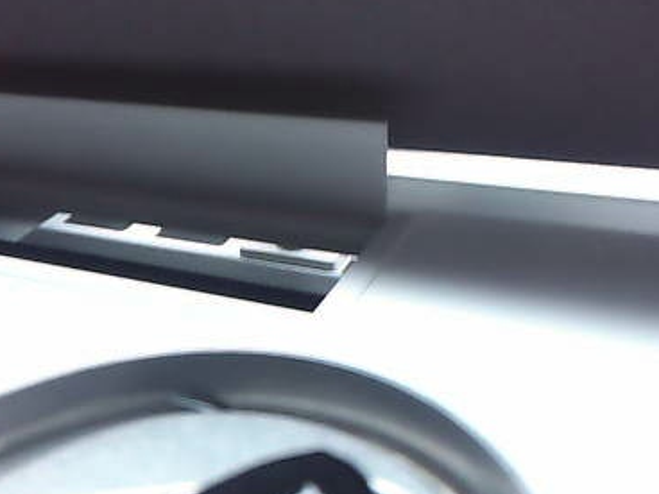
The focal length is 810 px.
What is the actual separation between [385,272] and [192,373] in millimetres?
115

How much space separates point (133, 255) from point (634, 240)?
0.848 feet

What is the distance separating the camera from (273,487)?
11.00 inches

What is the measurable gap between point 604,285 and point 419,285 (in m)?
0.084

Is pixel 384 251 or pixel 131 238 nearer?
pixel 384 251

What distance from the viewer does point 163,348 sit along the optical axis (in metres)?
0.365

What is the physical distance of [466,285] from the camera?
38.2 cm

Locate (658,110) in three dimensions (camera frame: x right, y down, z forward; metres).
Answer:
(0.149, -0.062, 0.376)

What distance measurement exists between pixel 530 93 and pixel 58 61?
0.989 feet

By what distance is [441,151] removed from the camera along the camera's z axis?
44.1 cm

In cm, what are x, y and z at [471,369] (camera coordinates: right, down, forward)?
(5.8, 5.0, 32.9)

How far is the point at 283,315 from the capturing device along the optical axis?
1.238 ft

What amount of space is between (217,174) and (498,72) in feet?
0.548

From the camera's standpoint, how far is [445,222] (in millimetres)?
438

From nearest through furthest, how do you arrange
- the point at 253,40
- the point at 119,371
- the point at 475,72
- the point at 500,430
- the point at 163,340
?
the point at 500,430 → the point at 119,371 → the point at 163,340 → the point at 475,72 → the point at 253,40

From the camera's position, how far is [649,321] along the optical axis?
34.3 cm

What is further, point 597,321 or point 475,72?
point 475,72

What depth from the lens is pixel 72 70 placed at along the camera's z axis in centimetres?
52.7

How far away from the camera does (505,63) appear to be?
39.5 centimetres

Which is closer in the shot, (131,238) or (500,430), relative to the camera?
(500,430)

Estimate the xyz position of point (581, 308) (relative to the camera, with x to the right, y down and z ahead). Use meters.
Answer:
(0.111, 0.027, 0.356)

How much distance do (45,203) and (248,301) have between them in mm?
189

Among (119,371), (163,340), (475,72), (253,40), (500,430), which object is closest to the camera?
(500,430)
